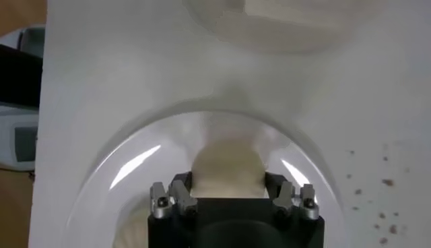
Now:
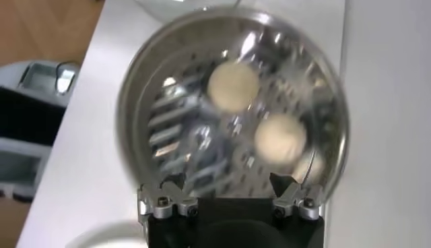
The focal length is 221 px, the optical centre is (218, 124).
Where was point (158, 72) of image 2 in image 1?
out of view
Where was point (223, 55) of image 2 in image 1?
out of view
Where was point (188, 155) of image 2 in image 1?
out of view
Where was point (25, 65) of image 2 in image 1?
[18, 32]
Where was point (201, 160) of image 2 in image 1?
out of view
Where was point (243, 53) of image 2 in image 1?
out of view
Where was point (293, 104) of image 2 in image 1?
out of view
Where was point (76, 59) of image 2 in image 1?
hidden
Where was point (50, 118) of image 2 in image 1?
hidden
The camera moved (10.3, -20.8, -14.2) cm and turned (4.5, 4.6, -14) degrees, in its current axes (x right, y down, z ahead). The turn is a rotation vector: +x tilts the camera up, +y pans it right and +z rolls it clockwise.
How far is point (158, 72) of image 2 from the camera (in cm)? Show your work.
In image 1: out of view, so can't triangulate
Depth ≈ 33.8 cm
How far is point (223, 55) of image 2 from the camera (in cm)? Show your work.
In image 1: out of view, so can't triangulate
Depth ≈ 36.1 cm
